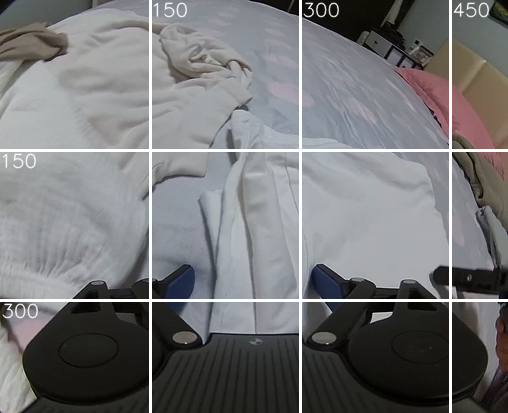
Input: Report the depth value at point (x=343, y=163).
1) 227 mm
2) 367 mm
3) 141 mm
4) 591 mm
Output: 1)
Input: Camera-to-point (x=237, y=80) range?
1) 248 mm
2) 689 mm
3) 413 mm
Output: 1)
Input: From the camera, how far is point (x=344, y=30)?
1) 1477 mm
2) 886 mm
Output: 1)
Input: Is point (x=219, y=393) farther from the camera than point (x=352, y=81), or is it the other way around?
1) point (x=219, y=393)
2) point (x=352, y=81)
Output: 2)
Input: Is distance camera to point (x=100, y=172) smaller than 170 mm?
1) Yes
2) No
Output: 1)
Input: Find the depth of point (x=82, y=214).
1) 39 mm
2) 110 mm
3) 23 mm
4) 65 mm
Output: 2)
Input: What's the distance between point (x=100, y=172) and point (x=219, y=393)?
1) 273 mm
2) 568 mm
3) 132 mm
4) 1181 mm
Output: 3)
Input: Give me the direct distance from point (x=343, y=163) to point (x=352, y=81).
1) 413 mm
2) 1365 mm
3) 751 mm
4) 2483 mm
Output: 1)
